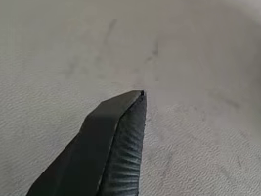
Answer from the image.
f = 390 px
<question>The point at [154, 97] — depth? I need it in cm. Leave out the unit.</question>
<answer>15.7</answer>
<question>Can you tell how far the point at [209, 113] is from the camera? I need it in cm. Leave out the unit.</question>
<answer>16.5</answer>
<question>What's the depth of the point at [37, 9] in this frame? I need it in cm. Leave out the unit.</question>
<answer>16.0</answer>
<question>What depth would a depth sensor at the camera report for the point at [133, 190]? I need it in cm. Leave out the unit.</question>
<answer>9.8</answer>
